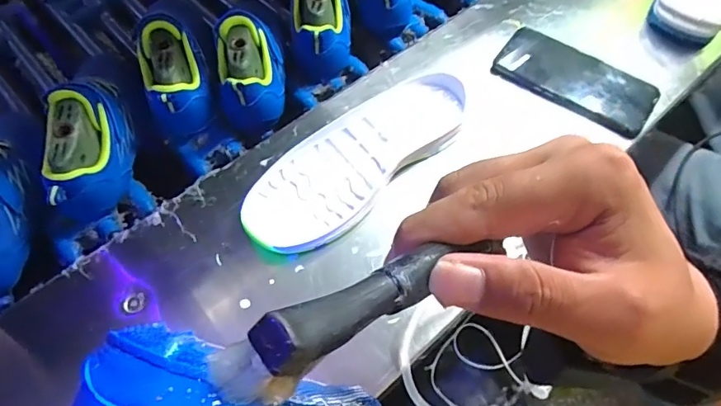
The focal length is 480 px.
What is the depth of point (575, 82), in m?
0.481
